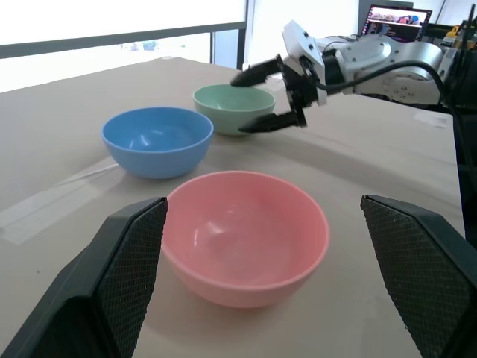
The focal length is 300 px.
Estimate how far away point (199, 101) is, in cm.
46.5
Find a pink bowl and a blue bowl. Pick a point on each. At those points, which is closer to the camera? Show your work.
Pink bowl: pixel (246, 239), depth ≈ 27.8 cm
Blue bowl: pixel (159, 142), depth ≈ 42.0 cm
Depths: 27.8 < 42.0
Closer: pink bowl
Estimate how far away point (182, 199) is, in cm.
27.0
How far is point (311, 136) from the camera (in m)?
0.495
